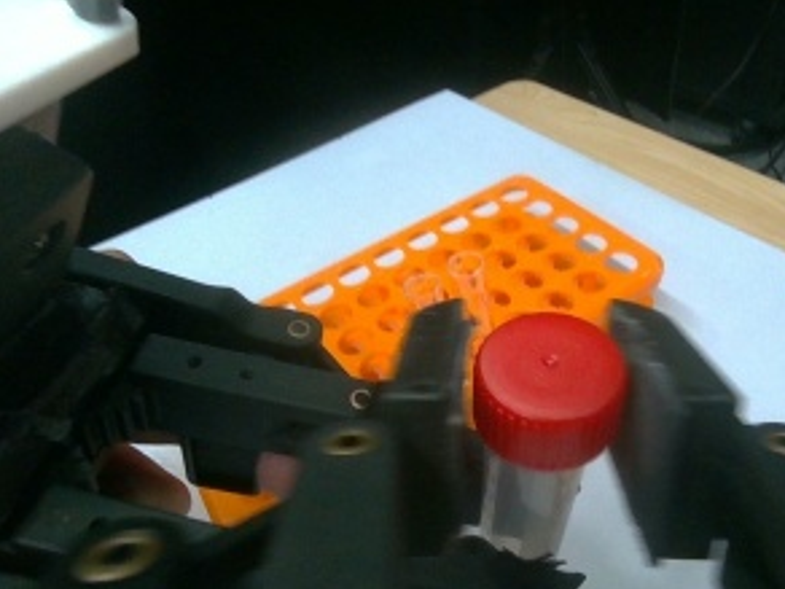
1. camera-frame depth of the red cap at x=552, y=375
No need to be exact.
Approximately 8 centimetres.
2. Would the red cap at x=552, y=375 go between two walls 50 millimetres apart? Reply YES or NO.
YES.
